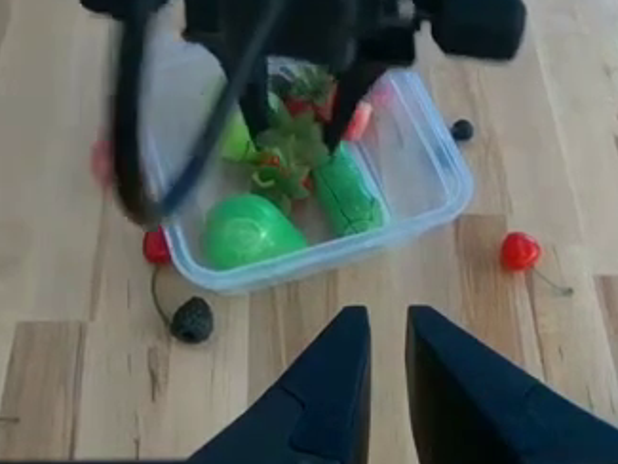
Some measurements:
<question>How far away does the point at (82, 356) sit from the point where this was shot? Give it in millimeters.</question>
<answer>roughly 352 mm</answer>
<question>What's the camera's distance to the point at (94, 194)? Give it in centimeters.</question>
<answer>roughly 39.7 cm</answer>
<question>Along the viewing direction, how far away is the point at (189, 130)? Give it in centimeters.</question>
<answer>roughly 42.3 cm</answer>
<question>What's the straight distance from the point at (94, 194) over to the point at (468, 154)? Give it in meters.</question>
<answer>roughly 0.255 m</answer>
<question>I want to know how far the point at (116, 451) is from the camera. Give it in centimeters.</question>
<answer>roughly 33.2 cm</answer>
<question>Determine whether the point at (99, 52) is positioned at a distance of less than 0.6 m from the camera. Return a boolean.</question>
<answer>true</answer>
